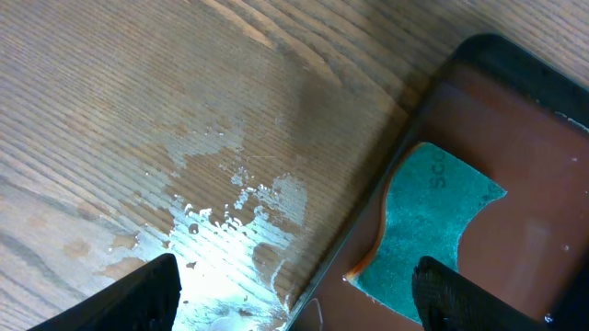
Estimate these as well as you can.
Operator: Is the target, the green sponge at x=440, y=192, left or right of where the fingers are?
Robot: Right
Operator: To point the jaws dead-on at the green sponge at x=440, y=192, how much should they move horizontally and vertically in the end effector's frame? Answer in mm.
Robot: 100 mm right, then 35 mm down
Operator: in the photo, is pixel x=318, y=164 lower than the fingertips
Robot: No
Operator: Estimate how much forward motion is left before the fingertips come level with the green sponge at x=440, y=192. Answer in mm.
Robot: 106 mm
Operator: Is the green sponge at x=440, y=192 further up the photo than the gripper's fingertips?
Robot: Yes
